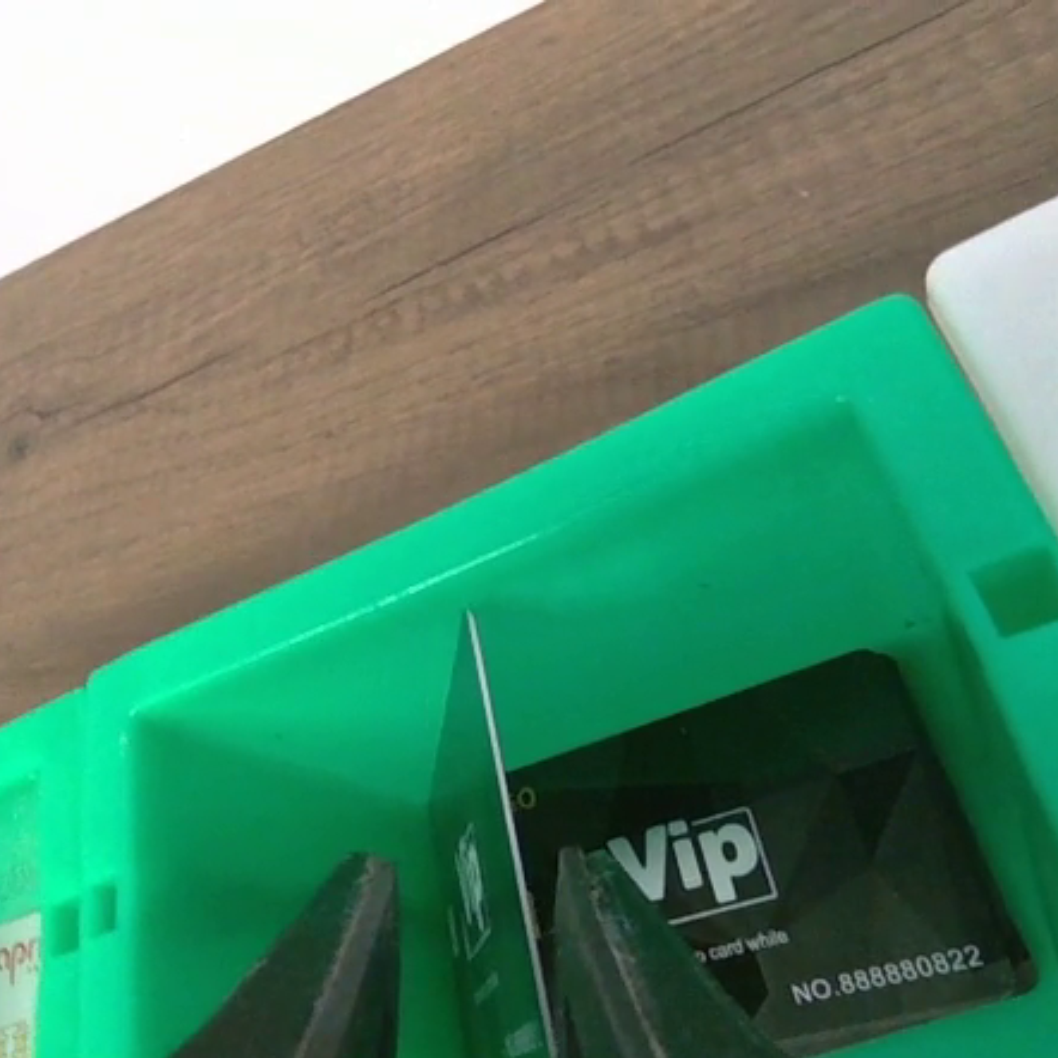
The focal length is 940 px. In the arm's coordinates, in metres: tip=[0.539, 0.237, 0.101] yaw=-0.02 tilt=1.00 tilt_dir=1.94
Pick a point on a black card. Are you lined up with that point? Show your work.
Black card: at (776, 886)
Going straight down, the gripper lands at: (714, 958)
Gap right in the image ≈ 0.013 m
Gap up in the image ≈ 0.010 m
Image right, in the arm's axes = (cos(yaw), sin(yaw)) = (cos(-0.02), sin(-0.02)) = (1.000, -0.020)
Image up, in the arm's axes = (-sin(yaw), cos(yaw)) = (0.020, 1.000)
Move = gap right × image right + gap up × image up = 0.013 × (1.000, -0.020) + 0.010 × (0.020, 1.000) = (0.013, 0.010) m
Target = tip + move = (0.539, 0.237) + (0.013, 0.010) = (0.552, 0.247) m
Distance to move = √(0.013² + 0.010²) = 0.016 m
Lined up (within 0.02 m)? 0.016 < 0.02, so yes
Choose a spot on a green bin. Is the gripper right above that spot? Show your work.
Green bin: at (704, 515)
Going straight down, the gripper lands at: (714, 958)
Gap right in the image ≈ 0.025 m
Gap up in the image ≈ 0.045 m
Image right, in the arm's axes = (cos(yaw), sin(yaw)) = (cos(-0.02), sin(-0.02)) = (1.000, -0.020)
Image up, in the arm's axes = (-sin(yaw), cos(yaw)) = (0.020, 1.000)
Move = gap right × image right + gap up × image up = 0.025 × (1.000, -0.020) + 0.045 × (0.020, 1.000) = (0.026, 0.044) m
Target = tip + move = (0.539, 0.237) + (0.026, 0.044) = (0.565, 0.281) m
Distance to move = √(0.026² + 0.044²) = 0.051 m
Lined up (within 0.02 m)? 0.051 ≥ 0.02, so no
